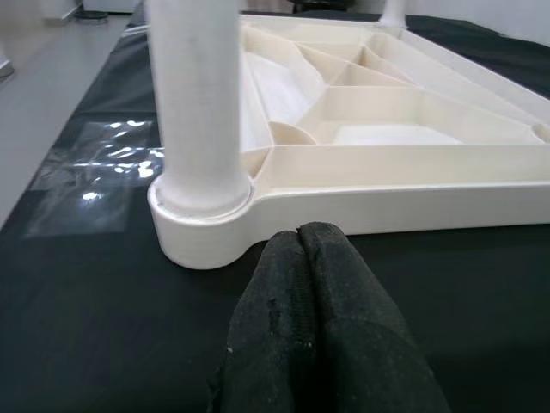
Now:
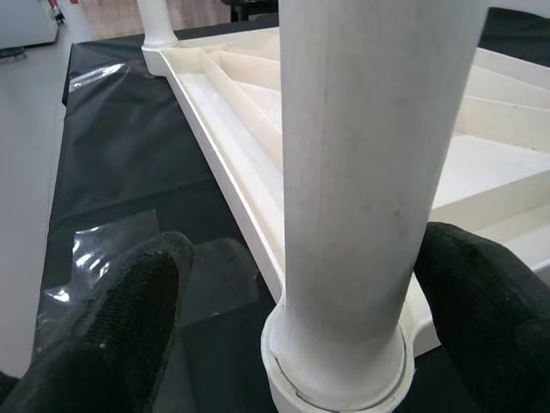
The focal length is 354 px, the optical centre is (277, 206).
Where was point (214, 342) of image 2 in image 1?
hidden
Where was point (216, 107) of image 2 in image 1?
hidden
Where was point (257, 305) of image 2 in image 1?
hidden
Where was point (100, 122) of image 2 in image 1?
[135, 60]
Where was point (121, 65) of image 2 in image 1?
hidden
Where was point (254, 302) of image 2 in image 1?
hidden
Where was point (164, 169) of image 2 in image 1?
hidden
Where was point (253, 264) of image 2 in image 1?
hidden
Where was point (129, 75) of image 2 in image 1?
hidden
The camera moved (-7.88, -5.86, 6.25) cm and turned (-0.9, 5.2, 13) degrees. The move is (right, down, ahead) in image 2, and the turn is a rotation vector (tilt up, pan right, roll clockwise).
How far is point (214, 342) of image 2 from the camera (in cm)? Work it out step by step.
In image 1: hidden, so can't triangulate
Depth ≈ 18.4 cm
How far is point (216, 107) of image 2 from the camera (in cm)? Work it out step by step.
In image 1: hidden, so can't triangulate
Depth ≈ 38.8 cm
